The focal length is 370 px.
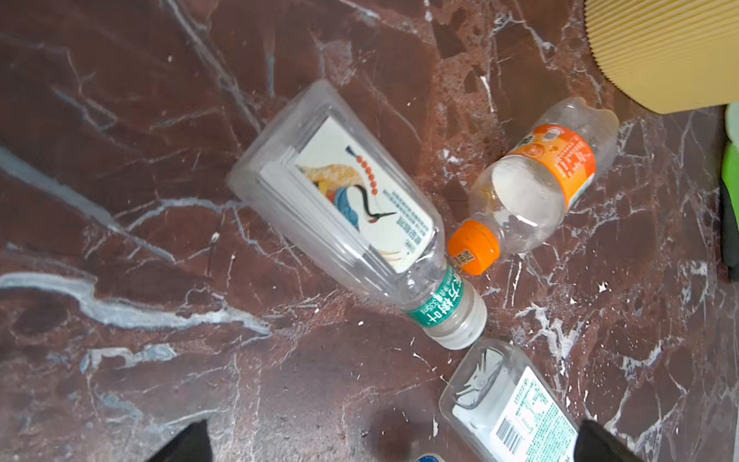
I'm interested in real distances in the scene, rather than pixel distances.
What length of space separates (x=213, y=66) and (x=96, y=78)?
0.050 m

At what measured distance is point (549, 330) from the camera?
1.043 feet

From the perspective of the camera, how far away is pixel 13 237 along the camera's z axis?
16.2 centimetres

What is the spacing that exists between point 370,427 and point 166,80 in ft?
0.716

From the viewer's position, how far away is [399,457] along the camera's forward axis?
0.809 ft

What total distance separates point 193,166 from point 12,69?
7.3 centimetres

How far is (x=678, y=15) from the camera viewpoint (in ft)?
0.910

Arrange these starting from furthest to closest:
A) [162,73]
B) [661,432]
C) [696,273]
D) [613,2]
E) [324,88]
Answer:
[696,273]
[661,432]
[613,2]
[162,73]
[324,88]

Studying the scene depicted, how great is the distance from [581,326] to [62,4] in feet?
1.369

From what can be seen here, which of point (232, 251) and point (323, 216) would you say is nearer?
point (323, 216)

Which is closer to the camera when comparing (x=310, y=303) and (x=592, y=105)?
(x=310, y=303)

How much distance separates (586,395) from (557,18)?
13.02 inches

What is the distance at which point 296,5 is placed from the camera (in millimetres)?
215

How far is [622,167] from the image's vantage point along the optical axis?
0.371 m

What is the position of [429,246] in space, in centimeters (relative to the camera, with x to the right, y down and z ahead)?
(3.1, 0.8, 18.8)

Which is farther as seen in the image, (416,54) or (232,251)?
(416,54)

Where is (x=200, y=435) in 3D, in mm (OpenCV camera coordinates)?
(-42, 48, 94)

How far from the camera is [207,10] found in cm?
19.5

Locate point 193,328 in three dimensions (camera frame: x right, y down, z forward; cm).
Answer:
(-8.9, 4.6, 19.2)

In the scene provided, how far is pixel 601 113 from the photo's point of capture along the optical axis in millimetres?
257

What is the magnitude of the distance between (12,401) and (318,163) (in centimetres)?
15.7

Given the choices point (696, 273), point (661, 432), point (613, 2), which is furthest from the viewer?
point (696, 273)

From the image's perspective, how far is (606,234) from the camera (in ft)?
1.176
